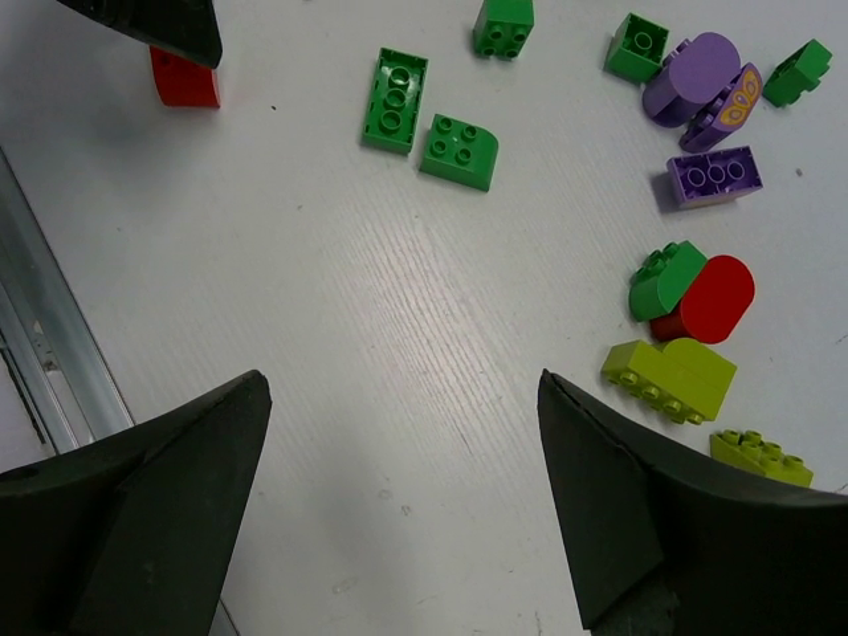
Which direction, right or left, gets the green lego at x=399, y=73 over to the purple brick at x=713, y=178?
=> right
Toward the green brick at x=505, y=20, does the purple brick at x=713, y=178 need to move up or down in the image?
=> up
Which side of the green brick at x=505, y=20 are the gripper jaws on in the image, right or left?
=> left
Image-space vertical direction needed to move the purple brick at x=713, y=178 onto the green lego at x=399, y=73: up or down?
=> up
